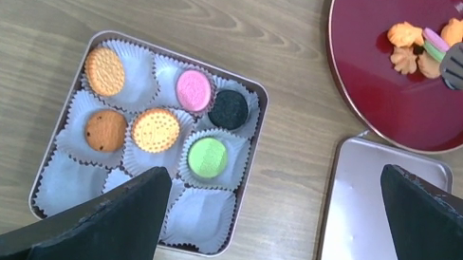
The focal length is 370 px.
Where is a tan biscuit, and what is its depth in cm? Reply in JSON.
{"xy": [105, 127], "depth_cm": 37.4}
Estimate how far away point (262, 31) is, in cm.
46.0
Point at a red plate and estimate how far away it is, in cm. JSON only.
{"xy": [425, 118], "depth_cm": 52.9}
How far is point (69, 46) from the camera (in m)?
0.38
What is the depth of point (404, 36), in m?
0.51
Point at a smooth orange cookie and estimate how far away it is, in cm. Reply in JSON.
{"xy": [156, 128], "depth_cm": 37.7}
